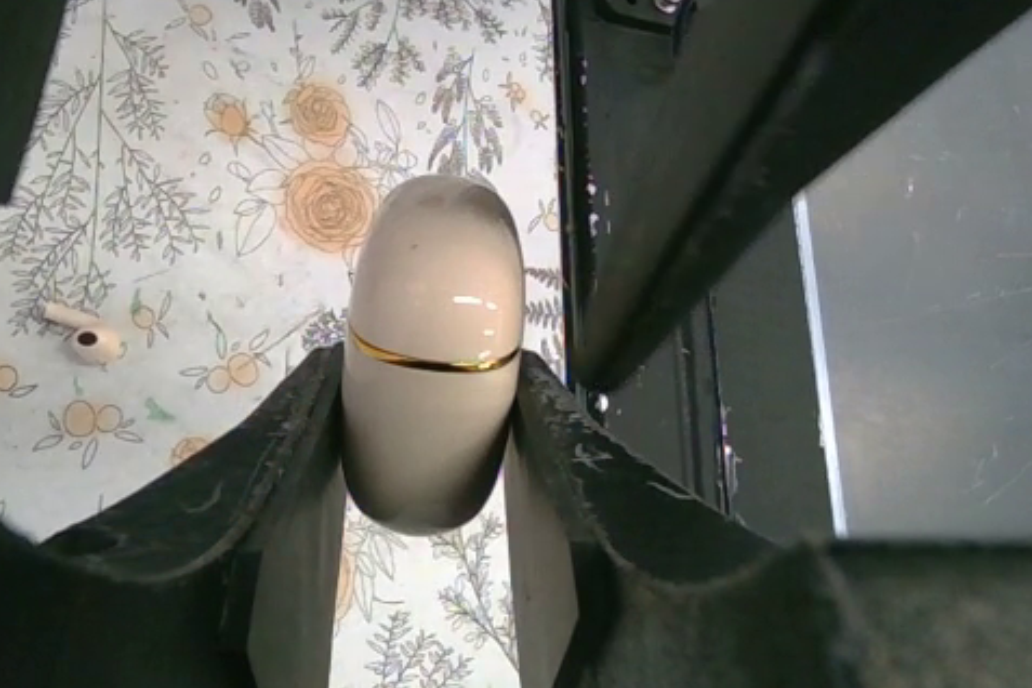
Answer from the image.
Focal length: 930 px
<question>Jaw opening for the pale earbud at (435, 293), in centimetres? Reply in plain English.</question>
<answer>The pale earbud at (435, 293) measures 2.2 cm across.</answer>
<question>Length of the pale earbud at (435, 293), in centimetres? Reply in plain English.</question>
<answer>Along its longest axis, the pale earbud at (435, 293) measures 4.6 cm.</answer>
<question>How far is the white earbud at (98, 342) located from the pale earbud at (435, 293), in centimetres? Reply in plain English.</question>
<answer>The Euclidean distance from the white earbud at (98, 342) to the pale earbud at (435, 293) measures 24.8 cm.</answer>
